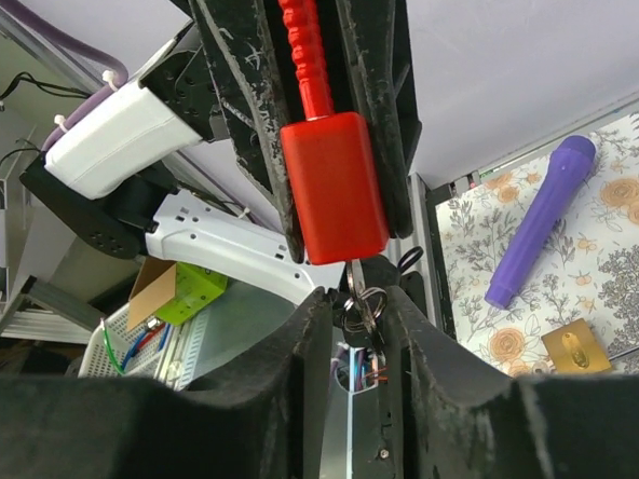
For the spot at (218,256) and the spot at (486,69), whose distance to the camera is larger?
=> The spot at (486,69)
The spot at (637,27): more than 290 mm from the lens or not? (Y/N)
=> Y
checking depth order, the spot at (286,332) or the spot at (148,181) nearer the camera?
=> The spot at (286,332)
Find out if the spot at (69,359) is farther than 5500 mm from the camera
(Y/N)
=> N
